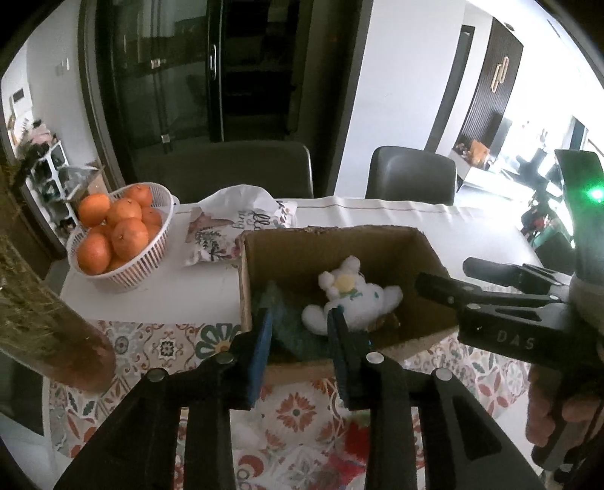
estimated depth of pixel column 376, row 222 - 20 in
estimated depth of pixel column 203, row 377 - 3 in
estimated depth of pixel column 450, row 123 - 80 in
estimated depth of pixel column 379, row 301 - 11 in
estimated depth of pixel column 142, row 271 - 13 in
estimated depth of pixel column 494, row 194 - 86 in
